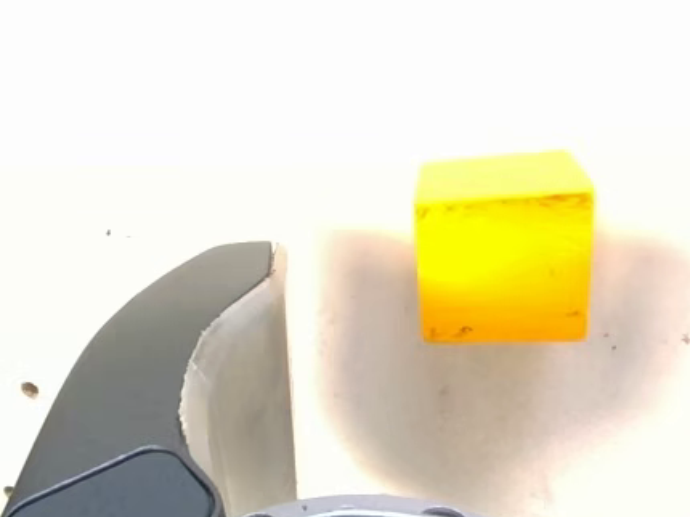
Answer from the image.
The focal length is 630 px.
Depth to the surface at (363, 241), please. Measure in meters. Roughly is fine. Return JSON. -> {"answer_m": 0.20}
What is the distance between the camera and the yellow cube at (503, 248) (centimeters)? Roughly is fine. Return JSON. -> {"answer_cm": 16}
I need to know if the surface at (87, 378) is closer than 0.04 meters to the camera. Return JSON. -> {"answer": false}
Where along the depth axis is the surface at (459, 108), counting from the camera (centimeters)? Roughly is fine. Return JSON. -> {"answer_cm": 18}
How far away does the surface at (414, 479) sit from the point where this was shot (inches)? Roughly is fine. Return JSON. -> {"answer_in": 9}
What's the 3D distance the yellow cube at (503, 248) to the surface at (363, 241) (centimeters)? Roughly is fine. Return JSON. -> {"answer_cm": 6}
